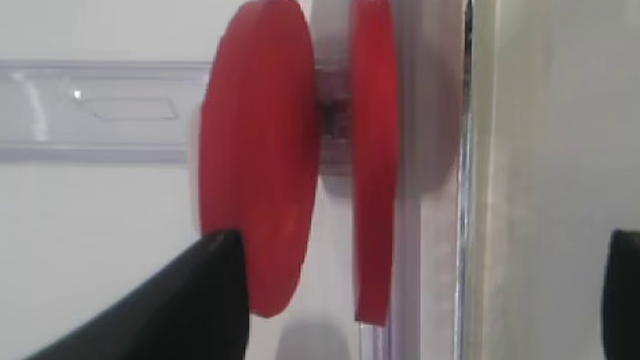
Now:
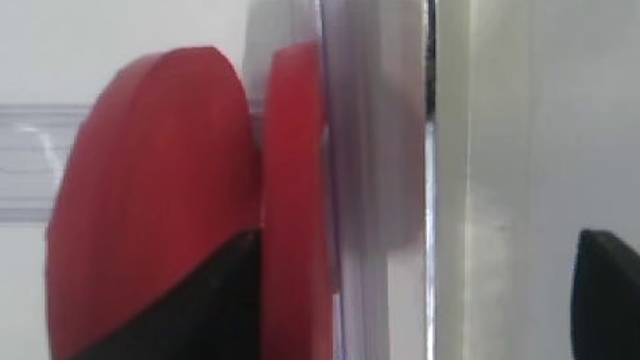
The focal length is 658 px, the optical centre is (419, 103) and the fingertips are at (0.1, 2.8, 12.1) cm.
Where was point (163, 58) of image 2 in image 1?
[269, 1]
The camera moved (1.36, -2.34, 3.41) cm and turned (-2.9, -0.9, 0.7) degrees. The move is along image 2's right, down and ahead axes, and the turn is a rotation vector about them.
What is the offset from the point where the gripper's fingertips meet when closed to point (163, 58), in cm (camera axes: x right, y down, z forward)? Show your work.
Match in image 1: (269, 1)
Lens distortion: small
Without the rotation = (269, 1) rotated by (2.9, 0.9, -0.7) degrees = (277, -31)
Shift in x = 277 − 163 = 114 px
Pixels from centre = 277 − 419 = -142 px
Depth = (focal length × move right − pixels from centre × move ahead) ÷ shift = (658 × 1.36 − (-142) × 3.41) ÷ 114 = (894.88 − (-484.22)) ÷ 114 = 1379.1 ÷ 114 = 12.1 cm
Right of the camera = (x − centre x) × depth ÷ focal length = (163 − 419) × 12.1 ÷ 658 = -4.7 cm
Down from the camera = (y − centre y) × depth ÷ focal length = (58 − 103) × 12.1 ÷ 658 = -0.8 cm
From the fingertips = (right, down, depth) − fingertips = (-4.7, -0.8, 12.1) − (0.1, 2.8, 12.1) = (-4.8, -3.6, 0.0) cm
Would the fingertips close on that exact spot? no
